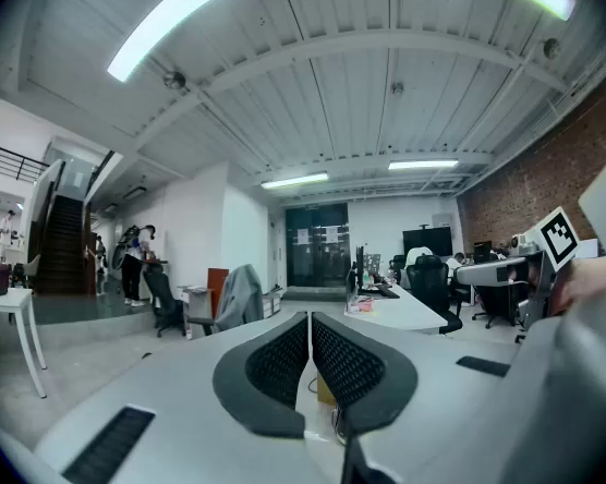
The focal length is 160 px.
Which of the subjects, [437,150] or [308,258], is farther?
[308,258]

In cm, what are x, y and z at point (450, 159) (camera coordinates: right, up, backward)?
(236.6, 128.6, -188.8)

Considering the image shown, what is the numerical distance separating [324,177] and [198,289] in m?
2.573

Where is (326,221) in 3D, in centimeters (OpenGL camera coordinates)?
(68.2, 58.6, -472.5)

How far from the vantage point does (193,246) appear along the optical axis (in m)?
2.624

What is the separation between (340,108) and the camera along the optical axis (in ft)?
5.320

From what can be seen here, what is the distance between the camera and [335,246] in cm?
458.9

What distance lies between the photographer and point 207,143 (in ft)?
6.951

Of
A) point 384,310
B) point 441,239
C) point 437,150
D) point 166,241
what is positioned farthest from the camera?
point 441,239

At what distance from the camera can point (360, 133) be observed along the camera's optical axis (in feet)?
6.769

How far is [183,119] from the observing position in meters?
1.554

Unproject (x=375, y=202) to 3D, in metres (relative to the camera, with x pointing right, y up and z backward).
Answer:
(2.032, 1.103, -4.282)

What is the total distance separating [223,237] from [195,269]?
31.71 inches

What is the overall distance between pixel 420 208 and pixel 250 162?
4.416m

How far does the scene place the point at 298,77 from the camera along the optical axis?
1.215m

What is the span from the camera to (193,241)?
2635mm

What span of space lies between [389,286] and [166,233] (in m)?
4.139

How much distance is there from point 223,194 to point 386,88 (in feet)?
8.946

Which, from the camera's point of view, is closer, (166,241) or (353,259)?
(166,241)

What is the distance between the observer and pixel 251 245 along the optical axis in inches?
127.54

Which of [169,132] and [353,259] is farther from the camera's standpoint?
[353,259]

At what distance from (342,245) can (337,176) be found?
195.2cm

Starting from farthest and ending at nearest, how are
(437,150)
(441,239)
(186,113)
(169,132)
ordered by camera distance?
(441,239), (437,150), (169,132), (186,113)
